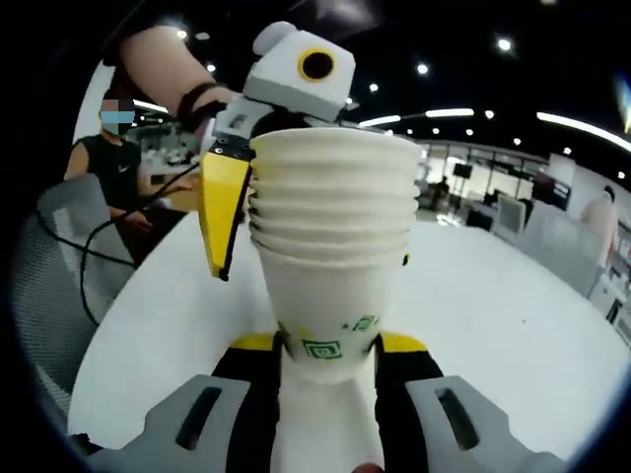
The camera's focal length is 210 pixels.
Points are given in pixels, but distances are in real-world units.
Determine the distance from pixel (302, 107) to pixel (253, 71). 0.048 m
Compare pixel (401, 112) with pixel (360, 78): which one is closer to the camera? pixel (360, 78)
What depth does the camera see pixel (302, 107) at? 0.134 m
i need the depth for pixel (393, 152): 0.058 m
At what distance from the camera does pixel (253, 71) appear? 0.099 m
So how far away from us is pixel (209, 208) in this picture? 0.084 m
